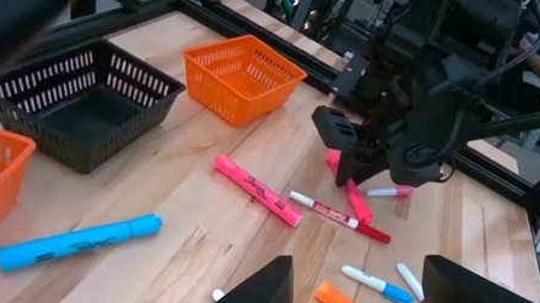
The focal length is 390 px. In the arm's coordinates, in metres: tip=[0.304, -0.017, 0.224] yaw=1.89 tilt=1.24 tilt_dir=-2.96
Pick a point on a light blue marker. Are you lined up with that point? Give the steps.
Light blue marker: at (18, 256)
Where the gripper would land if lowered vertically: below the image
Error right in the image ≈ -0.173 m
Error up in the image ≈ 0.121 m
Image right, in the arm's axes = (cos(yaw), sin(yaw)) = (cos(1.89), sin(1.89)) = (-0.314, 0.949)
Image up, in the arm's axes = (-sin(yaw), cos(yaw)) = (-0.949, -0.314)
Move = error right × image right + error up × image up = -0.173 × (-0.314, 0.949) + 0.121 × (-0.949, -0.314) = (-0.061, -0.202) m
Target = tip + move = (0.304, -0.017) + (-0.061, -0.202) = (0.243, -0.219) m
Length of the move = √((-0.061)² + (-0.202)²) = 0.211 m
Lined up (within 0.02 m)? 0.211 ≥ 0.02, so no
